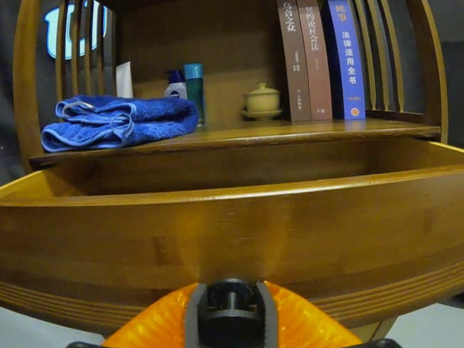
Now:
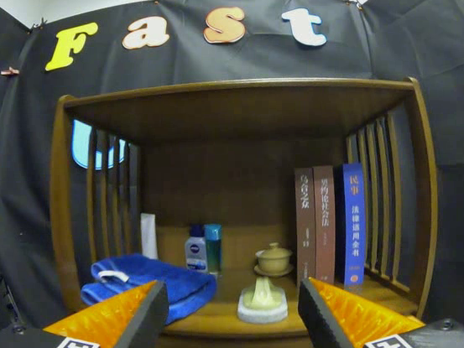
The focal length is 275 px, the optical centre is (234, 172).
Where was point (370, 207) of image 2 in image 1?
[363, 49]
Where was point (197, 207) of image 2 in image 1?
[176, 58]
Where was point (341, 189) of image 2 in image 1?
[328, 17]
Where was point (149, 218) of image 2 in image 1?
[124, 67]
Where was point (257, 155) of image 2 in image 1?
[236, 5]
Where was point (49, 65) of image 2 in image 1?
out of view
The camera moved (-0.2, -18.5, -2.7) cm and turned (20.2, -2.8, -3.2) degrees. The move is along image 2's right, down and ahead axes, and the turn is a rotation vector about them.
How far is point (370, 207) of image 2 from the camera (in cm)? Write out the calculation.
Match in image 1: (363, 49)
Lens distortion: too large to triangulate
Estimated depth ≈ 50.1 cm
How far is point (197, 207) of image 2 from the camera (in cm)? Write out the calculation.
Match in image 1: (176, 58)
Lens distortion: too large to triangulate
Estimated depth ≈ 66.9 cm
